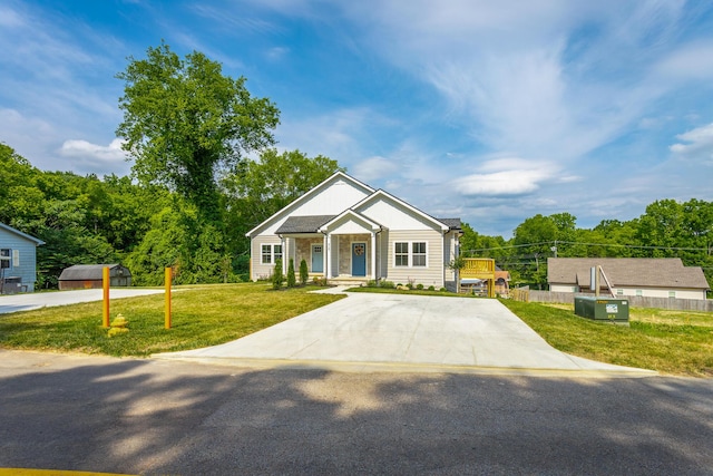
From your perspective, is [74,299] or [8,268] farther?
[8,268]

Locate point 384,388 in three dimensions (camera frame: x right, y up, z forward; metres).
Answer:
(0.38, -2.03, 5.09)

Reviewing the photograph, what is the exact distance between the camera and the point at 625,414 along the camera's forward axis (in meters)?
4.28

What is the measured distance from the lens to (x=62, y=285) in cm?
2738

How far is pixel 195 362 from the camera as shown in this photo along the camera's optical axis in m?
6.40

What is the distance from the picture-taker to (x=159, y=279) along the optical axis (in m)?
30.8

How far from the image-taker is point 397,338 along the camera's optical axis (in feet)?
26.7

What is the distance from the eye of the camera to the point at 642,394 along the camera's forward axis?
16.2ft

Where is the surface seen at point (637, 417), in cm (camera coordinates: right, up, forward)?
(313, -200, 419)

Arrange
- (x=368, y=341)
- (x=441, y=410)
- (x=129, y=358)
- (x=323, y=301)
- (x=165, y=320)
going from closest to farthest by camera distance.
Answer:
1. (x=441, y=410)
2. (x=129, y=358)
3. (x=368, y=341)
4. (x=165, y=320)
5. (x=323, y=301)

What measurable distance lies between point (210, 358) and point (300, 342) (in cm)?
182

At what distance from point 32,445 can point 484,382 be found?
5.15 m

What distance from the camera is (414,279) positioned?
20797mm

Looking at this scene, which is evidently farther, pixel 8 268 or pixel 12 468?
pixel 8 268

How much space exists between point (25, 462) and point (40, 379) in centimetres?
285

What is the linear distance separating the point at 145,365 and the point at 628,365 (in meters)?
8.02

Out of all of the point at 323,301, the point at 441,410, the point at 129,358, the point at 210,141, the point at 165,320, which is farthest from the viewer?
the point at 210,141

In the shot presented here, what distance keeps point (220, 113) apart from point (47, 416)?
28.7 meters

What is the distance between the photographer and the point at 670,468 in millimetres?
3125

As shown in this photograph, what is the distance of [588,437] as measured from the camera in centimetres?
367

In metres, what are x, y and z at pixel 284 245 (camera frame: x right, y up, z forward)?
(-4.47, -0.49, 23.42)

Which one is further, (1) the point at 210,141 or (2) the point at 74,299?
(1) the point at 210,141

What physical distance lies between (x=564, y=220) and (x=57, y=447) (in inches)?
3192
